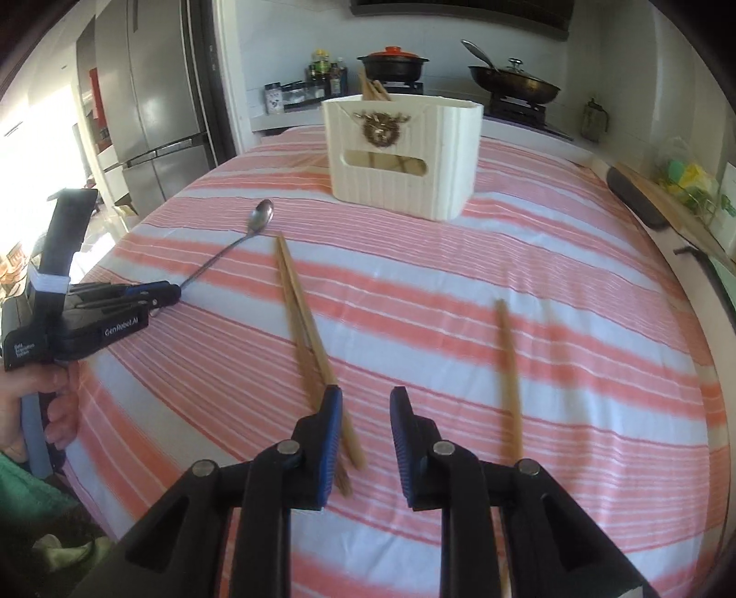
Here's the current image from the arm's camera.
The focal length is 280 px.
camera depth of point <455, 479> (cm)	6.4
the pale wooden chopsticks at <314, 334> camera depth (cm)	18.9
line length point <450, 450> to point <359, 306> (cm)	14.1
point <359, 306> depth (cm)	20.5
